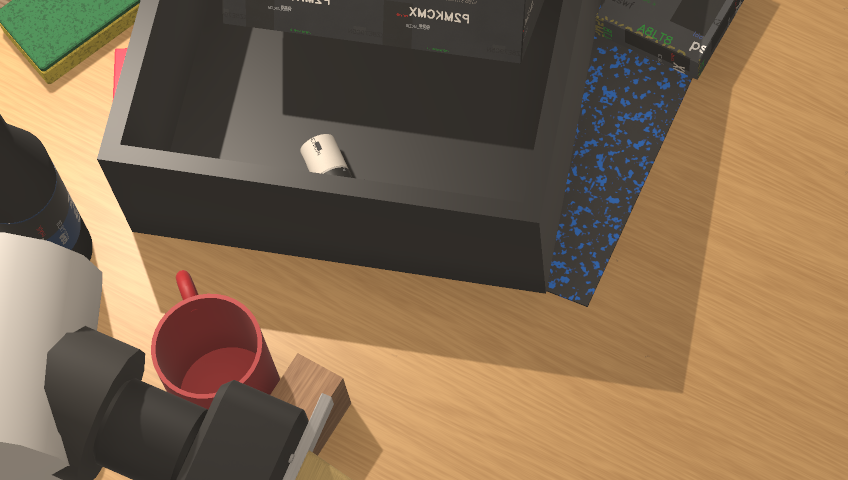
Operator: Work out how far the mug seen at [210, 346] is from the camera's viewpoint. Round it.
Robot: 5 ft
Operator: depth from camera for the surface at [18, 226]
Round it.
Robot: 5 ft
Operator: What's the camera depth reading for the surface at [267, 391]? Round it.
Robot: 5 ft
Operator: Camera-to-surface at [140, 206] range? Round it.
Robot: 5 ft
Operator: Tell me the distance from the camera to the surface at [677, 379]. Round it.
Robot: 5 ft
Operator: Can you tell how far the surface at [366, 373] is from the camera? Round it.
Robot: 5 ft
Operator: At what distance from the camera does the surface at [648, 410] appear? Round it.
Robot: 5 ft
